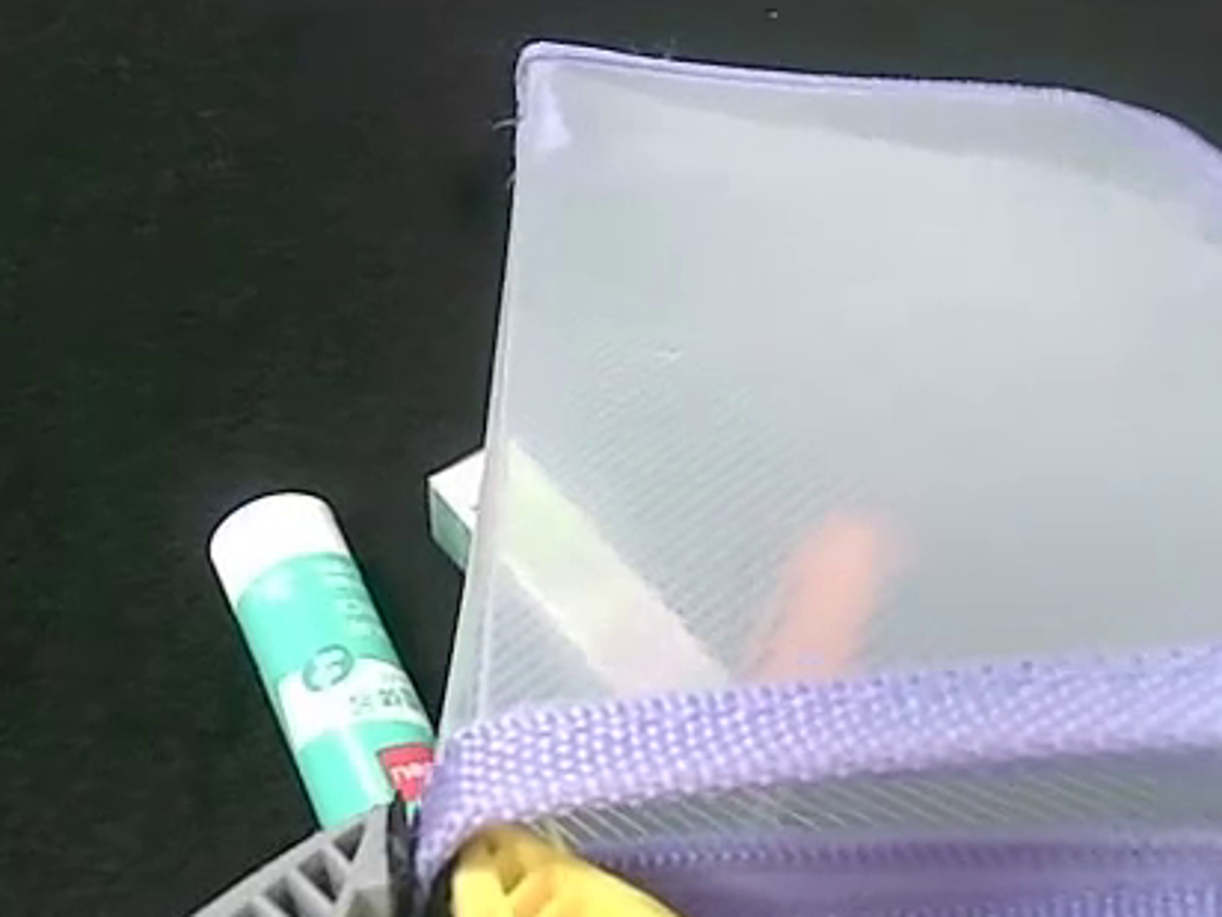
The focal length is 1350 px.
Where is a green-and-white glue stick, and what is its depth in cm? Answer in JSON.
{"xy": [345, 704], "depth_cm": 18.7}
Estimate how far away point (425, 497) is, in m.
0.236
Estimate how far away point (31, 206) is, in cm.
27.3
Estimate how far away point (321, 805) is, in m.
0.185
